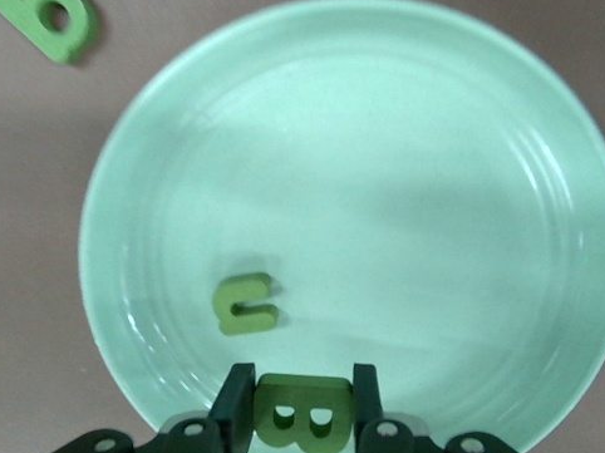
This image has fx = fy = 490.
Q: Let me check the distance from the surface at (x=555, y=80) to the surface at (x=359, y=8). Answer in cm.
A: 6.7 cm.
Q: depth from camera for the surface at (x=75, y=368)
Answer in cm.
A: 22.3 cm.
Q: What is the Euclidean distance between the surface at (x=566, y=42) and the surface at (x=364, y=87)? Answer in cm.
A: 7.6 cm.
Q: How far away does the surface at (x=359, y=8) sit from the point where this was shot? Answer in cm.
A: 15.1 cm.
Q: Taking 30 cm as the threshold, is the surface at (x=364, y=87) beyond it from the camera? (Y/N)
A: N.
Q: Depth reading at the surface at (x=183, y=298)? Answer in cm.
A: 20.0 cm.
